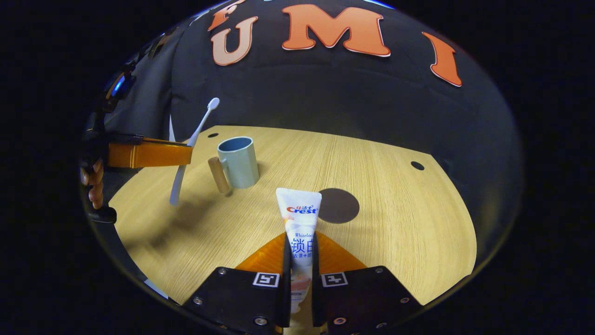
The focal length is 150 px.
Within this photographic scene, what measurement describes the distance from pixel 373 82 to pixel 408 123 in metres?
0.21

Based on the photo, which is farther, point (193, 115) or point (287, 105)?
point (193, 115)

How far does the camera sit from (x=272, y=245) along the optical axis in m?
0.12

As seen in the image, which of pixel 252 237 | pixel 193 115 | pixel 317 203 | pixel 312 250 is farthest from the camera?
pixel 193 115

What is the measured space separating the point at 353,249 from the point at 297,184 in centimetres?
20.9

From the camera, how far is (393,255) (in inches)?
7.16

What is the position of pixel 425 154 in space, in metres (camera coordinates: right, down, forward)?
(0.546, -0.086, 0.464)

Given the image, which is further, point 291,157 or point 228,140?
point 291,157

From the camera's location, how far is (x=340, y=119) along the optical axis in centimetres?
50.9

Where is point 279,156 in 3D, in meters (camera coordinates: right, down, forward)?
(-0.064, -0.054, 0.461)

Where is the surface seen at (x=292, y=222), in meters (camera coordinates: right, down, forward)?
(-0.007, 0.055, 0.135)

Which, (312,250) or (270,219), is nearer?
(312,250)

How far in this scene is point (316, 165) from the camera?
1.368 feet

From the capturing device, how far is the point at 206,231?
0.23m

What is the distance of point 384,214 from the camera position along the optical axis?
0.862 feet

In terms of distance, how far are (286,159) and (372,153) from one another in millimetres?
295

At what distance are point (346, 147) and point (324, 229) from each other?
0.35 meters

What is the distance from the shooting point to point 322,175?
380mm

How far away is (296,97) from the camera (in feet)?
1.62

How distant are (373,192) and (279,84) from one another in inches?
20.48

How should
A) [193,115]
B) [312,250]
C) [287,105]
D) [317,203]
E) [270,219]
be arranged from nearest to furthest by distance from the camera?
1. [312,250]
2. [317,203]
3. [270,219]
4. [287,105]
5. [193,115]

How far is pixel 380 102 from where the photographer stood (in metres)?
0.40

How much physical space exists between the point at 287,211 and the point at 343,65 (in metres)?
0.50
